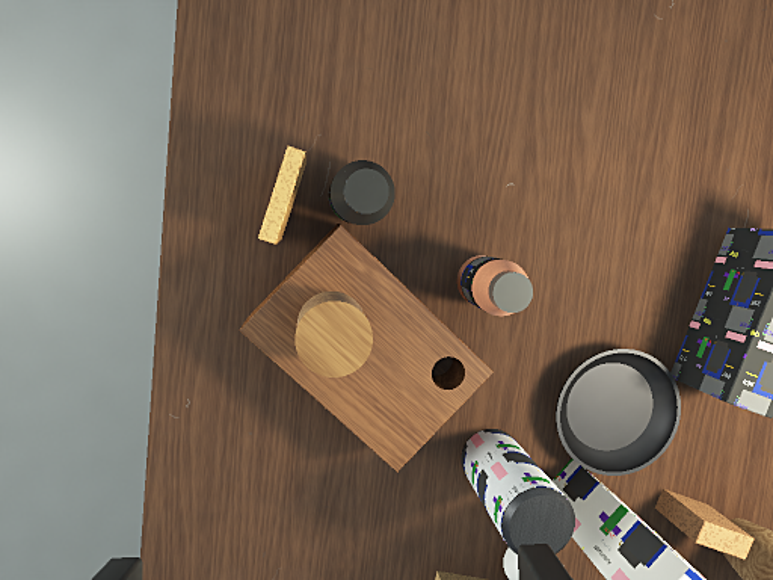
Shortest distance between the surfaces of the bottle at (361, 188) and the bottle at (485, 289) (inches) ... 3.3
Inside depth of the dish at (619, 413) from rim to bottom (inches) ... 0.7
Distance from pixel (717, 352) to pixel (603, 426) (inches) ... 4.6
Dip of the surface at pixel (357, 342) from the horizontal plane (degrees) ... 0
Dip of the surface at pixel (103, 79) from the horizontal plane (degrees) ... 0
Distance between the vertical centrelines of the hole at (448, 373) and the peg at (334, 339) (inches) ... 3.9
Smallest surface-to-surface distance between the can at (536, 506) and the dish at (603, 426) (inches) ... 1.3
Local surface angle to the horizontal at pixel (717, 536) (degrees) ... 1
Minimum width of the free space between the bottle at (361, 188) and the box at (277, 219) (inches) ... 0.9
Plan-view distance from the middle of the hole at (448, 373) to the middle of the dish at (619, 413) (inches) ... 6.6
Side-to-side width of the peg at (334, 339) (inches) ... 2.0
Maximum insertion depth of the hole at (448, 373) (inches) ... 1.8
